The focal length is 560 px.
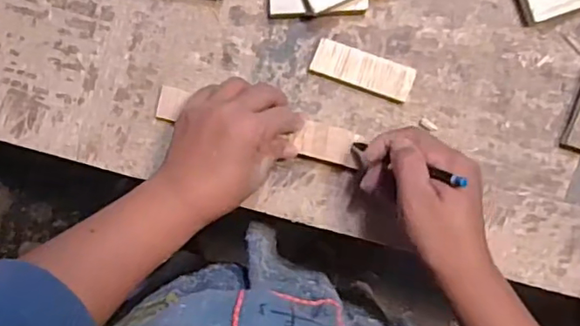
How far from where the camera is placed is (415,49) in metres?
0.502

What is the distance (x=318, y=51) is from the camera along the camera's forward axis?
0.493m

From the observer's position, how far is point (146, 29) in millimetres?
497

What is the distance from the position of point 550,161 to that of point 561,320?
2.712 ft

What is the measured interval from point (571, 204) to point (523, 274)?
7.0cm

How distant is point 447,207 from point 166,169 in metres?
0.202

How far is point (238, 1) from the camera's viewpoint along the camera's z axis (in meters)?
0.500

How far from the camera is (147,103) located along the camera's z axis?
496mm

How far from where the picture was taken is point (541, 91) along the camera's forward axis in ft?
1.651

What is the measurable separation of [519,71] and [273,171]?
0.734ft

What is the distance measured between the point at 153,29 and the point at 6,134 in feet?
0.554

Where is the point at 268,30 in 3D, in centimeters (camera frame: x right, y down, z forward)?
(-2.1, -11.9, 50.1)

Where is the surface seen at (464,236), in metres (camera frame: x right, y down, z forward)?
(0.117, 0.050, 0.404)

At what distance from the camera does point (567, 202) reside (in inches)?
19.85

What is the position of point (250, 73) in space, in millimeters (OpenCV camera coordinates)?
(-37, -80, 499)

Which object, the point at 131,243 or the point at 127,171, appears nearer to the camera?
the point at 131,243

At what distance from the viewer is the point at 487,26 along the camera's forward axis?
504mm

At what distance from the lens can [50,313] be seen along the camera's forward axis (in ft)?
1.070

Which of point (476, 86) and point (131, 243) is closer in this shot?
point (131, 243)

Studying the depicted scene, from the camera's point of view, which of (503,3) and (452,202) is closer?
(452,202)
